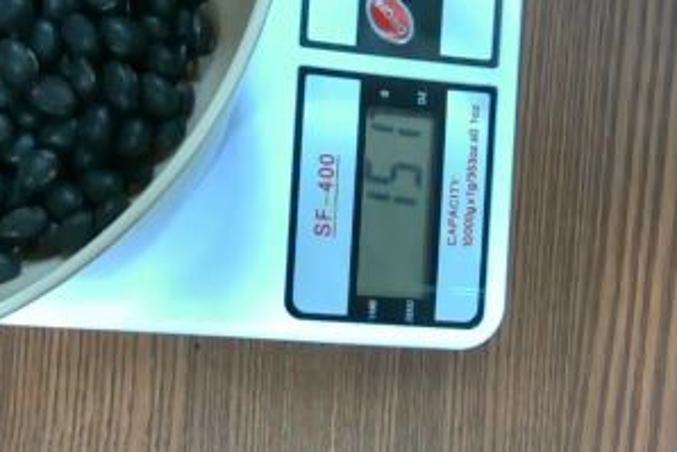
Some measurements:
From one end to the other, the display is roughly 5.0 centimetres.
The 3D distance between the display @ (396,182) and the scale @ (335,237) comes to 2.3 centimetres.
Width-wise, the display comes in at 2.0 centimetres.
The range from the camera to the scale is 20.0 centimetres.
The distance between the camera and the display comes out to 20.2 centimetres.
